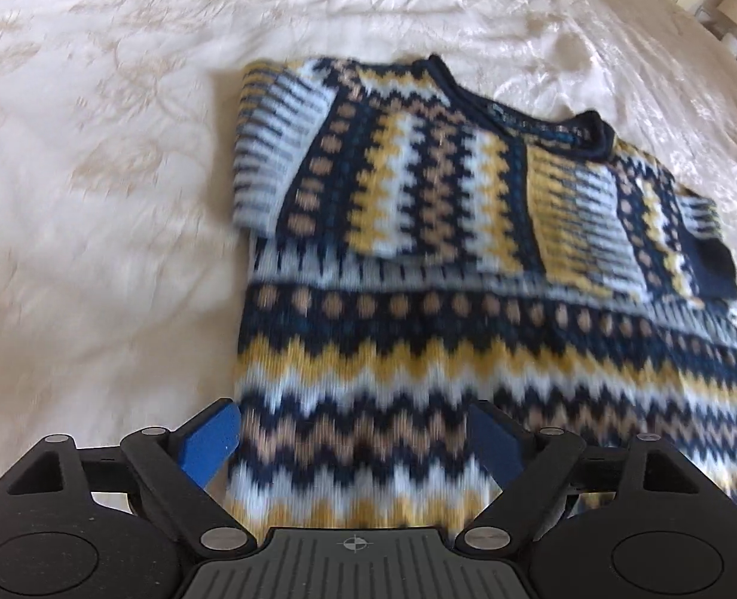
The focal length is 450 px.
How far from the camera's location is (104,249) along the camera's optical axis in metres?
0.192

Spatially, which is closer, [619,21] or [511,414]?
[511,414]

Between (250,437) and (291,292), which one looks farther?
(291,292)

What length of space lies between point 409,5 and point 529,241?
0.317 m

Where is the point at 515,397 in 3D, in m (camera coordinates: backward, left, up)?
(-0.197, -0.069, -0.046)

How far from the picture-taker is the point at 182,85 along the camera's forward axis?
258 millimetres

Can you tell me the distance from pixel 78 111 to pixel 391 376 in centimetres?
25.1

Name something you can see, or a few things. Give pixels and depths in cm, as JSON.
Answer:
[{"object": "knitted sweater", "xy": [479, 324], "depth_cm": 21.4}, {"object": "cream embroidered bedspread", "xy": [60, 206], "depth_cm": 19.0}]

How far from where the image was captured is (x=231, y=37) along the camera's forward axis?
11.72 inches

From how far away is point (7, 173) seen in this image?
18.3 centimetres

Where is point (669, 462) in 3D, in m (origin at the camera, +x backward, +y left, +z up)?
(-0.075, -0.065, -0.035)

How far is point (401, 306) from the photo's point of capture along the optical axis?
210 millimetres

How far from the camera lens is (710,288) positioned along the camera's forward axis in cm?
29.1

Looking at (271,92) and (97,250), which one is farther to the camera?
(271,92)

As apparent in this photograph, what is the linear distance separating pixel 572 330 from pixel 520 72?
0.938 ft

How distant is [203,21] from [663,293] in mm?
420

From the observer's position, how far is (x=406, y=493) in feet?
0.541

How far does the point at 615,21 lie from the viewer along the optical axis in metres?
0.662
